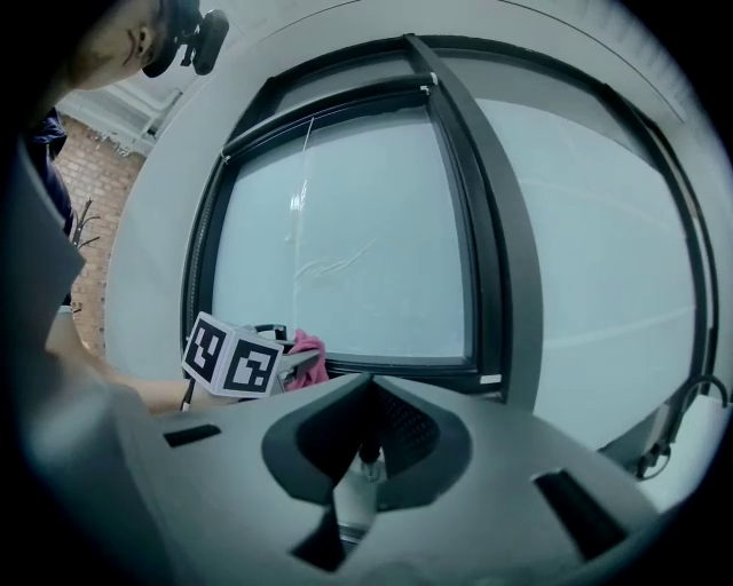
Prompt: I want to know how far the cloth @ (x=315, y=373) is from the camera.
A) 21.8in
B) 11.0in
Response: B

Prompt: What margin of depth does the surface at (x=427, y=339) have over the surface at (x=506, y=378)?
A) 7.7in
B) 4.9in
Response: B

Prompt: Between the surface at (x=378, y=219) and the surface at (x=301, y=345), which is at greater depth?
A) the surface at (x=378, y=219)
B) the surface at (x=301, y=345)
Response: A

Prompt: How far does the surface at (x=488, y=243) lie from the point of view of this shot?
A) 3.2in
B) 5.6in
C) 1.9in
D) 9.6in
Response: D

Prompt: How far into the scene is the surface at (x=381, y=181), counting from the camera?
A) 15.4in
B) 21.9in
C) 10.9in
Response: A

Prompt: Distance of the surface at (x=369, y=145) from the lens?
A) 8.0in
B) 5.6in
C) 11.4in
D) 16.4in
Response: D

